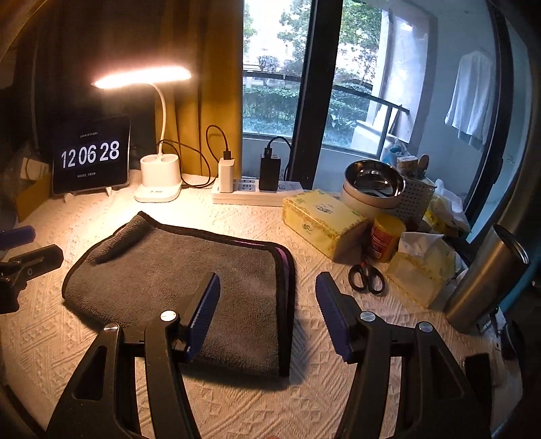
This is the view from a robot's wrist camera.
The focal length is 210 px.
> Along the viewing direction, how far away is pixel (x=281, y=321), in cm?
18.8 cm
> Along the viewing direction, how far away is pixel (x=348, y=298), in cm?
8.9 cm
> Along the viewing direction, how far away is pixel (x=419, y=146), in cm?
162.0 cm
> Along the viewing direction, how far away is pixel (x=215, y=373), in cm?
15.4 cm
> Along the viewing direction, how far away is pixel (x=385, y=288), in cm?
25.7 cm
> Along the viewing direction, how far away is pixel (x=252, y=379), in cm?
15.4 cm
